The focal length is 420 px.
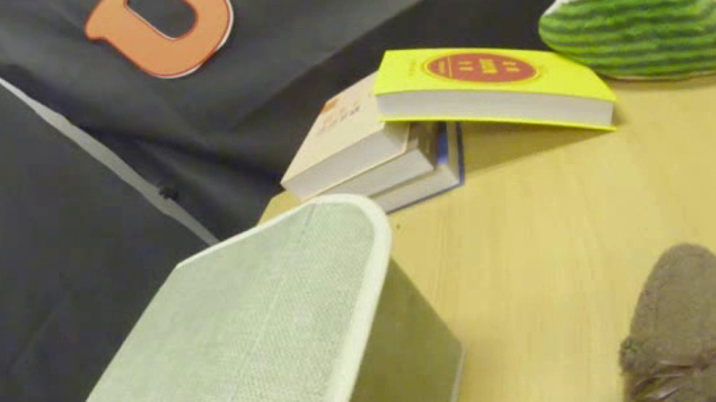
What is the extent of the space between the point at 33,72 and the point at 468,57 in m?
0.924

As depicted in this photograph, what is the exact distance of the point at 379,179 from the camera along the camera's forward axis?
0.518 metres

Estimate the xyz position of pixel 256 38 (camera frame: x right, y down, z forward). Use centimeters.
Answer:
(-15.9, -34.9, 71.2)

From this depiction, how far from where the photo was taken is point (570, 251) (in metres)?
0.331

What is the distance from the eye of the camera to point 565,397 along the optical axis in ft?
0.744

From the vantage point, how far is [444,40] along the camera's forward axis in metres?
0.675

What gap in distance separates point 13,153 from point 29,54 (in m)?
0.289

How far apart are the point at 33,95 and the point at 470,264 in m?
1.045

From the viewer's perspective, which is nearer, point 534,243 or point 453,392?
point 453,392

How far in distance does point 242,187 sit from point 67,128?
1.586 ft

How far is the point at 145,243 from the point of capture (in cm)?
94.1

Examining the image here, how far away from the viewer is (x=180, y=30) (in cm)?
70.4

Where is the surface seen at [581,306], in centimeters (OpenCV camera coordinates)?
(17.6, 7.7, 28.1)

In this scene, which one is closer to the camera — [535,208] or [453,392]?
[453,392]

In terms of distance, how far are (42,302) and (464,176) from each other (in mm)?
911

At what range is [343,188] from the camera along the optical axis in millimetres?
531

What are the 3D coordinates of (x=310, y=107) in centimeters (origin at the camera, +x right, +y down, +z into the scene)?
(-8.1, -20.8, 79.6)

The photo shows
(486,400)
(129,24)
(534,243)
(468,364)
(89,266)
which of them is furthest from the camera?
(89,266)

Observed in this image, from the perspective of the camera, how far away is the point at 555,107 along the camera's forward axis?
1.369 feet

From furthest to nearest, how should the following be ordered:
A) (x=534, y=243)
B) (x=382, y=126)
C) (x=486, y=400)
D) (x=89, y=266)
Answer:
(x=89, y=266) → (x=382, y=126) → (x=534, y=243) → (x=486, y=400)

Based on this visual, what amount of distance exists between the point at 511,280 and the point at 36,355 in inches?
38.36

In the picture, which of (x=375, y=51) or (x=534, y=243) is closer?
(x=534, y=243)

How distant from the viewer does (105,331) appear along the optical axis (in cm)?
81.9
